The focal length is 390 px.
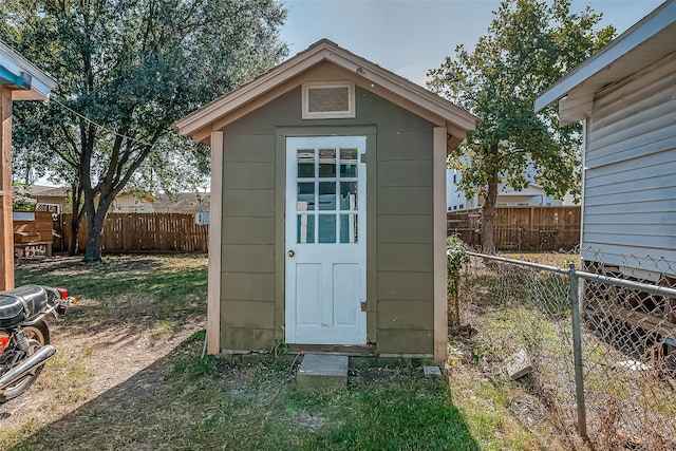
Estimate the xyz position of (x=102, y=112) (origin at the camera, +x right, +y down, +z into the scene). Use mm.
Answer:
(-5779, -2779, 9617)

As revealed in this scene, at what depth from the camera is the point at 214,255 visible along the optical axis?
3967mm

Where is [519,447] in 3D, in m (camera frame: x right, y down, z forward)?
(1.15, 1.41, 2.49)

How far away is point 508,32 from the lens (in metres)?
10.2

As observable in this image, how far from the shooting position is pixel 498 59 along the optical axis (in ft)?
34.0

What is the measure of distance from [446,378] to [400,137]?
91.0 inches

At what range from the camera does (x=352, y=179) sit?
3.91 metres

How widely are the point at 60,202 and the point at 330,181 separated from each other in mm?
28918

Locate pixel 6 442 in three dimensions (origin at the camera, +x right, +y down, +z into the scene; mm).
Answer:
(-2201, 1439, 2600)

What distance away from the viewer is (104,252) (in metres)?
13.8

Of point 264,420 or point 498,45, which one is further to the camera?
point 498,45

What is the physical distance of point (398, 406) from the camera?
3.03 metres

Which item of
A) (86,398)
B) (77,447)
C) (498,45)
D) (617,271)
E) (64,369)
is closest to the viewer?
(77,447)

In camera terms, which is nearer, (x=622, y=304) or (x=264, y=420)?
(x=264, y=420)

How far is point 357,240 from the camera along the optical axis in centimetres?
390

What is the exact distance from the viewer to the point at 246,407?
10.2ft

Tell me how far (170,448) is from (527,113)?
9788 millimetres

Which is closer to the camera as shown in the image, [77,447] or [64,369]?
[77,447]

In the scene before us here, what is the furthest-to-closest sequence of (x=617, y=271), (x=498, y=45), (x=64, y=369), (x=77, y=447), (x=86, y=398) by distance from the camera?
(x=498, y=45) → (x=617, y=271) → (x=64, y=369) → (x=86, y=398) → (x=77, y=447)

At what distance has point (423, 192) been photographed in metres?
3.84

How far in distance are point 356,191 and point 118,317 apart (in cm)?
420

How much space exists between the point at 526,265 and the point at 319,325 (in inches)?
79.1

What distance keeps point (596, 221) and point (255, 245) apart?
182 inches
